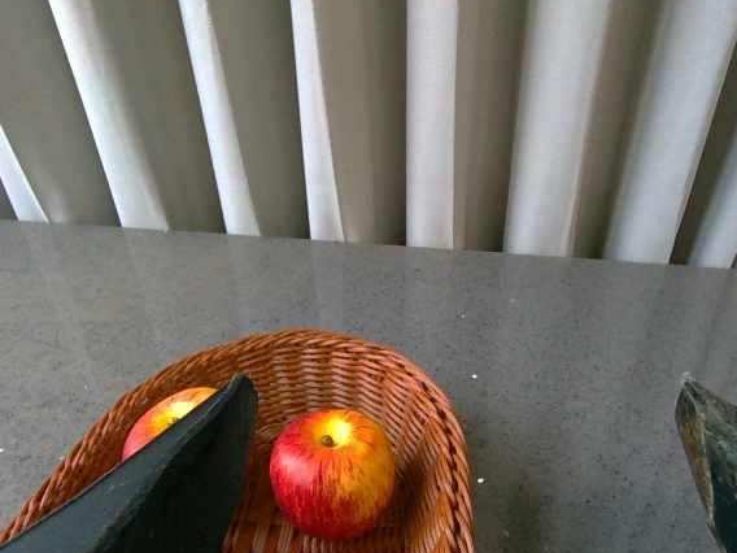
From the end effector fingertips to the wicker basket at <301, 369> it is 322 millimetres.
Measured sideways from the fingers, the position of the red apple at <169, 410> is 165 millimetres to the left.
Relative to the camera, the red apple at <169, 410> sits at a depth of 327 millimetres.
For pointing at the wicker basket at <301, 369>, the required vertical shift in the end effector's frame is down.
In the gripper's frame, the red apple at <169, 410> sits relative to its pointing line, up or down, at 163 millimetres down.
